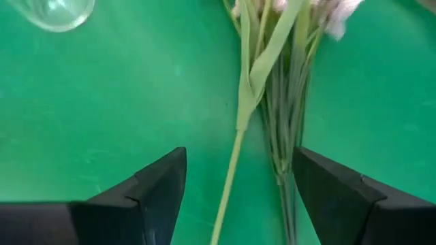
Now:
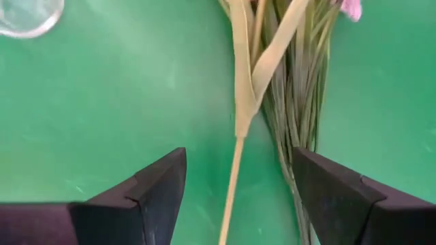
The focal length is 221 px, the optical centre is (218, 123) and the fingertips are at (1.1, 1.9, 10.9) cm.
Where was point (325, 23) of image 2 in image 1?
[313, 40]
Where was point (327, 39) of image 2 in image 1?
[312, 53]
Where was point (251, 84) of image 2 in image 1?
[248, 80]
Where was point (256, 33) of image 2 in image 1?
[259, 37]
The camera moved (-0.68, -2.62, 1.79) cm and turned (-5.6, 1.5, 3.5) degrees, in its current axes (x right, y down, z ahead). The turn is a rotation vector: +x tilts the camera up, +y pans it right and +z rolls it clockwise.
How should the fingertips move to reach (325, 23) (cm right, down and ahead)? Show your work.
Same point in image 1: (313, 40)
Lens distortion: small
With the camera's turn undone = (313, 40) rotated by (5.6, -1.5, -3.5) degrees = (304, 10)
Shift in x = 304 - 325 = -21 px
Pixels from centre = 304 - 218 = 86 px
Depth = (focal length * move right - pixels from centre * move ahead) / shift = (221 * (-0.68) - 86 * 1.79) / (-21) = (-150.28 - 153.94) / (-21) = -304.22 / (-21) = 14.5 cm
Right of the camera = (x - centre x) * depth / focal length = (325 - 218) * 14.5 / 221 = 7.0 cm
Down from the camera = (y - centre y) * depth / focal length = (23 - 123) * 14.5 / 221 = -6.6 cm
Offset = (right, down, depth) - fingertips = (7.0, -6.6, 14.5) - (1.1, 1.9, 10.9) = (5.9, -8.5, 3.6) cm
If I closed now, would that point be between the fingertips? no
